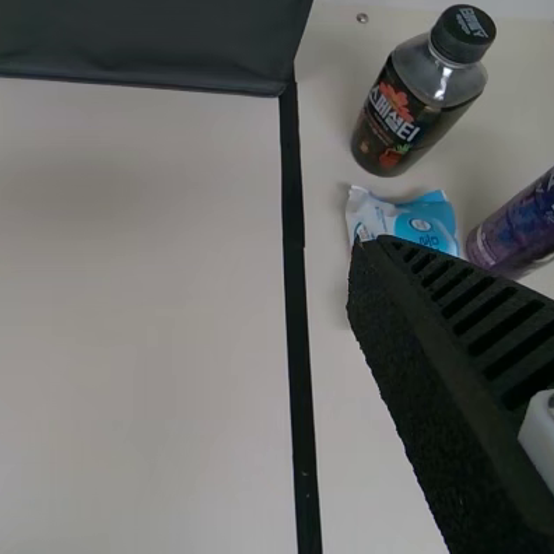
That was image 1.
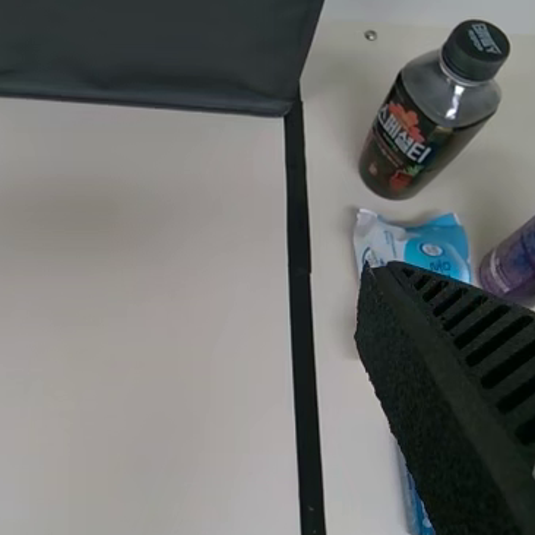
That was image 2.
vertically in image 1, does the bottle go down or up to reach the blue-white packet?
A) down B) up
A
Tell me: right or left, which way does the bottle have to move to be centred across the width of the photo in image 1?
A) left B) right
A
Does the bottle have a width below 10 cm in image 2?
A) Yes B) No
A
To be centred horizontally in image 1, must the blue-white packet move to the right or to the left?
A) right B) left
B
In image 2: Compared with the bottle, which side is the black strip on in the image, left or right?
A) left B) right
A
